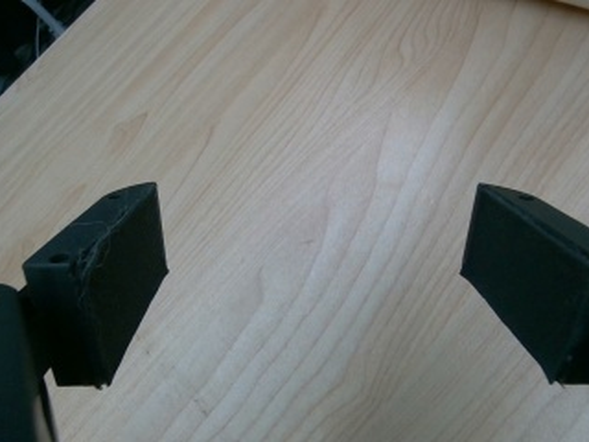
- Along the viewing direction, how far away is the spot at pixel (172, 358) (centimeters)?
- 20.2 cm
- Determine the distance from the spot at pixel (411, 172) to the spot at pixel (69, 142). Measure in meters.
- 0.258 m
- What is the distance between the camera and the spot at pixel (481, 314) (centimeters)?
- 16.3 cm
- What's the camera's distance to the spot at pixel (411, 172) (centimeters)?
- 20.0 cm
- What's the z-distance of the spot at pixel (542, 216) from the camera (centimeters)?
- 8.1 cm
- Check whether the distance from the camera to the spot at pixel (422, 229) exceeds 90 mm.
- yes
